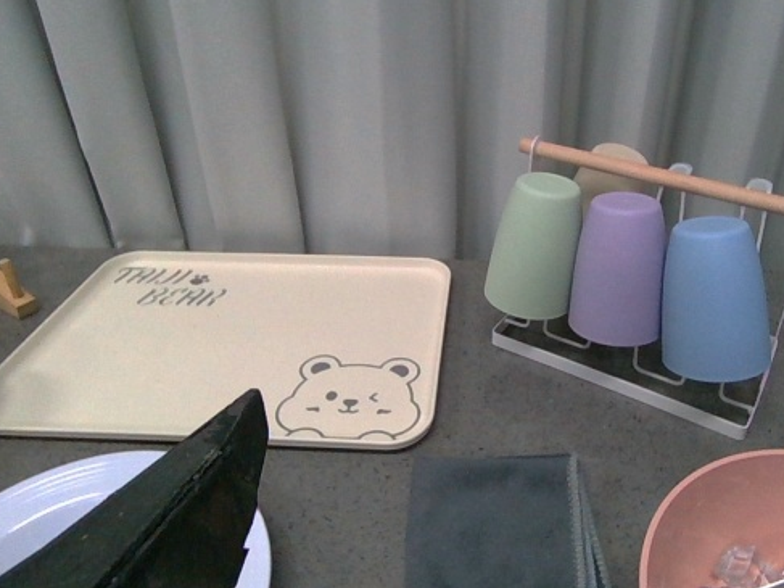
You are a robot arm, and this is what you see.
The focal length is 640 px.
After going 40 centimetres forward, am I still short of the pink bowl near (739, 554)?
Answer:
no
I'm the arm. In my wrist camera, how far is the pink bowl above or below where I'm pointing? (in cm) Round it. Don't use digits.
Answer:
down twenty-six centimetres
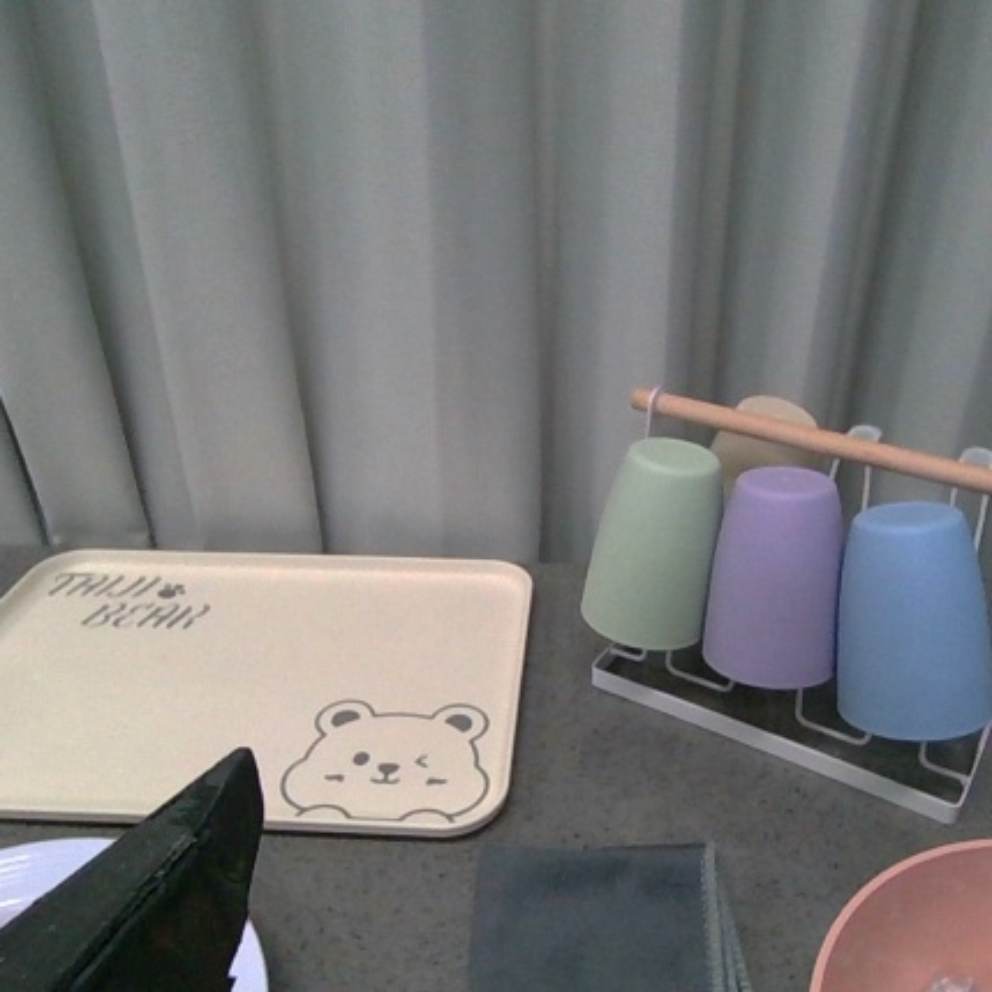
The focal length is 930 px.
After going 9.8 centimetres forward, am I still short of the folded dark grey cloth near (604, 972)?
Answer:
yes
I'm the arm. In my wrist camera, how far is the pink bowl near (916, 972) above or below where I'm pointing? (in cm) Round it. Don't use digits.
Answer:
down twenty-six centimetres
